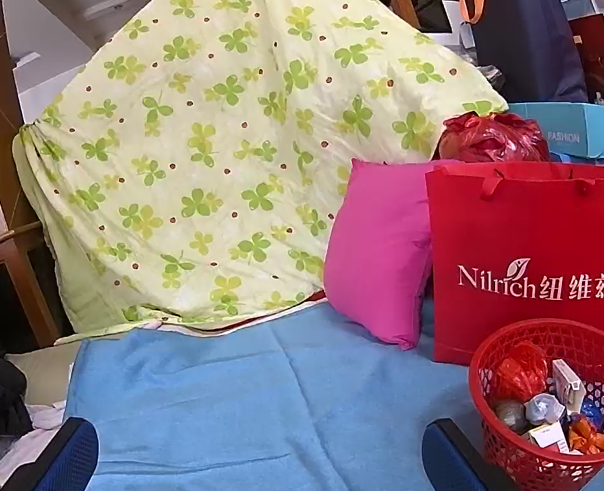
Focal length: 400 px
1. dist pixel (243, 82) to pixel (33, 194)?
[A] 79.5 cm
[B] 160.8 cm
A
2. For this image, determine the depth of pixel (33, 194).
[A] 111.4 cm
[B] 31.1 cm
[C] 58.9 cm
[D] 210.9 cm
A
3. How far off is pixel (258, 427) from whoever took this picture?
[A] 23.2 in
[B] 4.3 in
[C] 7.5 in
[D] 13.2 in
A
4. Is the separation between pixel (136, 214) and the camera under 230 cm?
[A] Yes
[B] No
A
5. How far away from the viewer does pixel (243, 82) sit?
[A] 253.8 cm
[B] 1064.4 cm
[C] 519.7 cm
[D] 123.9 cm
D
